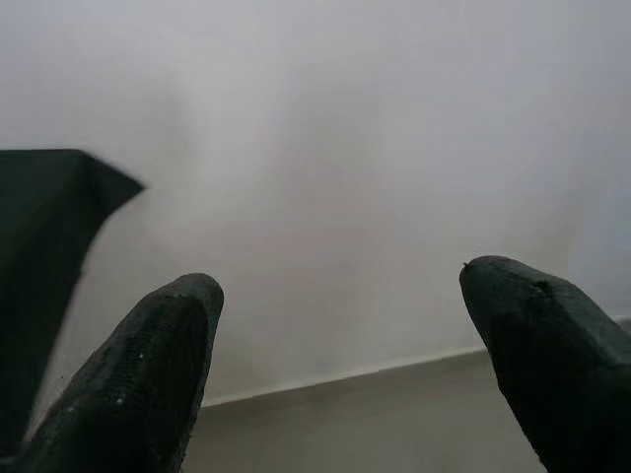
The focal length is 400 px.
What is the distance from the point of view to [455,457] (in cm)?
83.1

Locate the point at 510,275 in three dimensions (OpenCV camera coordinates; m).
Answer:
(0.040, 0.008, 0.084)

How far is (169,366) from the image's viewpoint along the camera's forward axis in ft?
0.226

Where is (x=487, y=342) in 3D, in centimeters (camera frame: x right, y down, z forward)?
(3.8, 2.4, 9.0)

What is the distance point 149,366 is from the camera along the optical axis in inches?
2.52

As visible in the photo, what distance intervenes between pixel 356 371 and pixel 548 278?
91.2cm

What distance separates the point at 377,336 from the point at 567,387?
853 millimetres

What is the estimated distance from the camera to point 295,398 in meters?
0.921

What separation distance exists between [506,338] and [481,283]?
1.5cm

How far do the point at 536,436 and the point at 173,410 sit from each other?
6.5 centimetres

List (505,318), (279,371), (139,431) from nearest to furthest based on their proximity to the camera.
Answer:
1. (139,431)
2. (505,318)
3. (279,371)

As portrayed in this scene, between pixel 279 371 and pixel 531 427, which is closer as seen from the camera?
pixel 531 427

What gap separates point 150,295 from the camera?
82mm

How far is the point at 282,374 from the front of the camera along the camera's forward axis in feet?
2.909

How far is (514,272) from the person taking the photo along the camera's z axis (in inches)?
3.29

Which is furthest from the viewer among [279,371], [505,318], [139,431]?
[279,371]

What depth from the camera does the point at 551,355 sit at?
68 mm

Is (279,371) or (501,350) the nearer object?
(501,350)

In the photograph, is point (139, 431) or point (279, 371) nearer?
point (139, 431)

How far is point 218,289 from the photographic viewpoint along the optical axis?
101 mm

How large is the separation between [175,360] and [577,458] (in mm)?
68

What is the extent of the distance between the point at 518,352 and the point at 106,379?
72mm

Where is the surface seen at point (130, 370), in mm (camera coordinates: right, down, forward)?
(-29, 21, 62)
